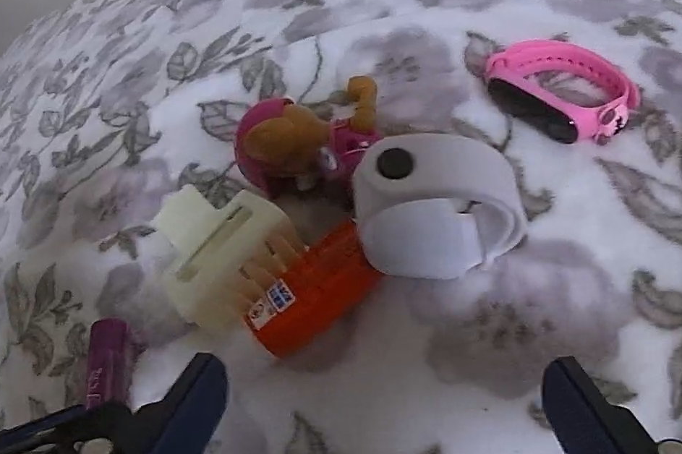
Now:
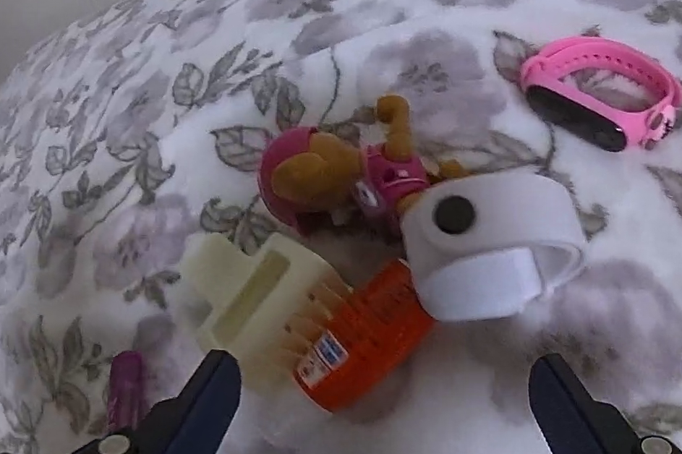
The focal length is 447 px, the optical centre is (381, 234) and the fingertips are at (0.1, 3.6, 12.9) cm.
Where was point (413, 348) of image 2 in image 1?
[357, 301]
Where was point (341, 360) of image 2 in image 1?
[288, 304]
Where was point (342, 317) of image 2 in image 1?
[294, 268]
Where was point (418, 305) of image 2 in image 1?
[363, 258]
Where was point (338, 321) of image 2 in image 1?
[290, 272]
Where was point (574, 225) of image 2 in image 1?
[510, 189]
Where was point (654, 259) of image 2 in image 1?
[595, 242]
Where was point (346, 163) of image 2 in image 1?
[314, 130]
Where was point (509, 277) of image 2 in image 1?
[452, 243]
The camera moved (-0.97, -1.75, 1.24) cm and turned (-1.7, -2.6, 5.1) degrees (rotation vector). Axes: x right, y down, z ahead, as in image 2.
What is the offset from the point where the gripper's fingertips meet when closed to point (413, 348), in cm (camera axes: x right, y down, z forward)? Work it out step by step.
Match in image 1: (357, 301)
Lens distortion: small
Without the rotation = (357, 301) rotated by (1.7, 2.6, -5.1) degrees = (383, 288)
Disparity in y = 288 − 348 = -60 px
Pixels from centre = 288 − 234 = 54 px
Depth = (focal length × move down − pixels from centre × move ahead) ÷ disparity = (447 × (-1.75) − 54 × 1.24) ÷ (-60) = (-782.25 − 66.96) ÷ (-60) = -849.21 ÷ (-60) = 14.2 cm
Right of the camera = (x − centre x) × depth ÷ focal length = (413 − 381) × 14.2 ÷ 447 = 1.0 cm
Down from the camera = (y − centre y) × depth ÷ focal length = (348 − 234) × 14.2 ÷ 447 = 3.6 cm
Offset = (right, down, depth) − fingertips = (1.0, 3.6, 14.2) − (0.1, 3.6, 12.9) = (0.9, 0.0, 1.3) cm
Between the fingers? maybe
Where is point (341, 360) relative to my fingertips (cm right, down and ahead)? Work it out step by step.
Match in image 1: (288, 304)
Lens distortion: small
Without the rotation = (288, 304) rotated by (1.7, 2.6, -5.1) degrees = (315, 297)
Disparity in y = 297 − 360 = -63 px
Pixels from centre = 297 − 234 = 63 px
Depth = (focal length × move down − pixels from centre × move ahead) ÷ disparity = (447 × (-1.75) − 63 × 1.24) ÷ (-63) = (-782.25 − 78.12) ÷ (-63) = -860.37 ÷ (-63) = 13.7 cm
Right of the camera ≈ -1.3 cm
Down from the camera ≈ 4.0 cm
Offset = (right, down, depth) − fingertips = (-1.3, 4.0, 13.7) − (0.1, 3.6, 12.9) = (-1.4, 0.4, 0.8) cm
Between the fingers? maybe
